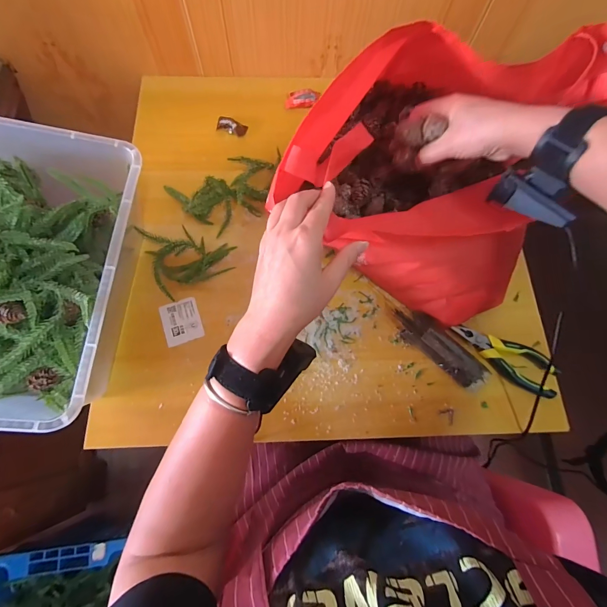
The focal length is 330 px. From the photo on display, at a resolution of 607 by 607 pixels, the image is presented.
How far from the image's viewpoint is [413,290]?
1.405ft

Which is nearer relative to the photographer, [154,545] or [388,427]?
[154,545]

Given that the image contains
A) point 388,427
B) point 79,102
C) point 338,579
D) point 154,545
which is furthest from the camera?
point 79,102

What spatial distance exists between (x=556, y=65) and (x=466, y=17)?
235 mm

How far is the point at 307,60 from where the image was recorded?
56.6 centimetres

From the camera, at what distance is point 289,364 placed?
0.31 meters

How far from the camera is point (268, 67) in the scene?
576 mm

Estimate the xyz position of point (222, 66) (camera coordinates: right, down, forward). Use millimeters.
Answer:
(-140, -409, 571)

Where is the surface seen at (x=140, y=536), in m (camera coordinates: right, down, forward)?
(-0.124, 0.177, 0.254)

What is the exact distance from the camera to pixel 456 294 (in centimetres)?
41.7

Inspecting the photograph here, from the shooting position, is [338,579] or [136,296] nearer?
[338,579]

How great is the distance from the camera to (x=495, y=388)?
441mm

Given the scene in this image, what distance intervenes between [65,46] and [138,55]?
110 mm

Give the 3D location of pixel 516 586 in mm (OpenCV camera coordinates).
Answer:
(121, 161, 193)

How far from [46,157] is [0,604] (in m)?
0.79

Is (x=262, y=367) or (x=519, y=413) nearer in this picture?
(x=262, y=367)

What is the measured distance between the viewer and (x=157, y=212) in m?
0.49

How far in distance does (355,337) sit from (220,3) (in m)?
0.52

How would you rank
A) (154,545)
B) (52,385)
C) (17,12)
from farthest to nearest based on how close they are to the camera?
(17,12) > (52,385) > (154,545)

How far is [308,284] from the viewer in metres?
0.26

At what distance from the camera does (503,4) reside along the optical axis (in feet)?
1.63

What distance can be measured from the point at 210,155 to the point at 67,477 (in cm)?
70.6

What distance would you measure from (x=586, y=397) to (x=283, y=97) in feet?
2.51
